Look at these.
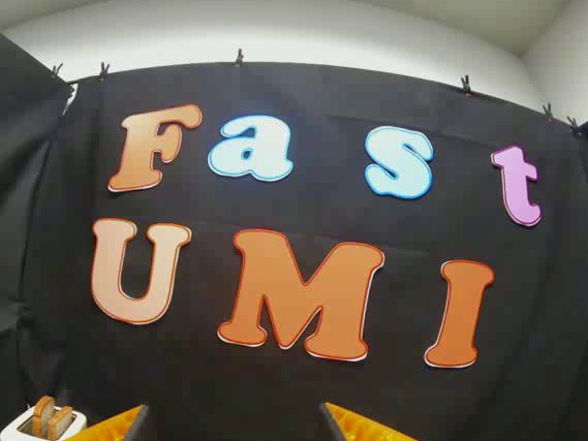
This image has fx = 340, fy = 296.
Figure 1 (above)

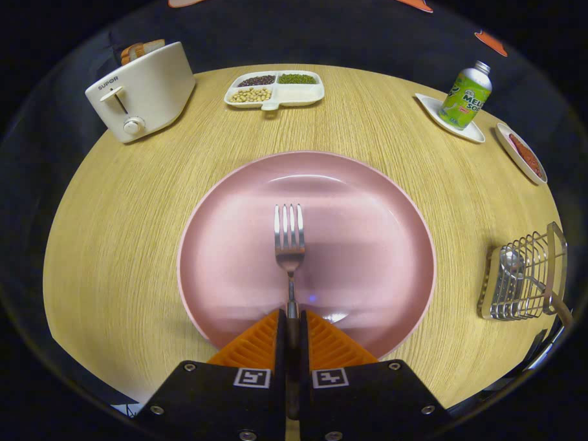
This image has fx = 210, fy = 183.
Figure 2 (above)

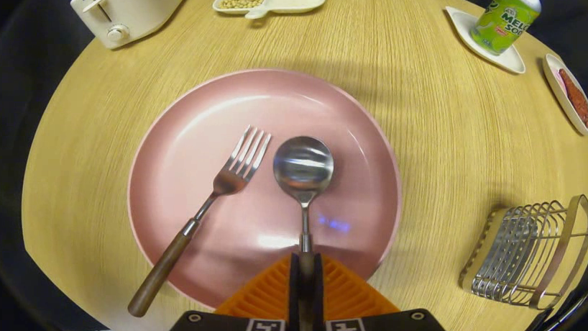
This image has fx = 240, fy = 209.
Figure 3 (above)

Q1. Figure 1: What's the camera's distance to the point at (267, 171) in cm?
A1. 92.3

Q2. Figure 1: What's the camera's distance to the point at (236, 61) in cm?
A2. 111.4

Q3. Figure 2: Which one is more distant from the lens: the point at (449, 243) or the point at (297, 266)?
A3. point at (449, 243)

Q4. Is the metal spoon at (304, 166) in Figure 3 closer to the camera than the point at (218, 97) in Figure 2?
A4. Yes.

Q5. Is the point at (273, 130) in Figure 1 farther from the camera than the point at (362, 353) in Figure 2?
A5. Yes.

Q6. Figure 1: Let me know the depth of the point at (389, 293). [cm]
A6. 77.8

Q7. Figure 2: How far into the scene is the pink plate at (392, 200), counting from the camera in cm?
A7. 17.8

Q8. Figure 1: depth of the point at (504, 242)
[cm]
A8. 81.0

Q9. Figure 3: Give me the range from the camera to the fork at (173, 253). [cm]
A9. 14.3

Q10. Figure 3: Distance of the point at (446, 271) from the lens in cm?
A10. 15.2

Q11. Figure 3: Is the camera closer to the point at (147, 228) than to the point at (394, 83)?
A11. Yes.

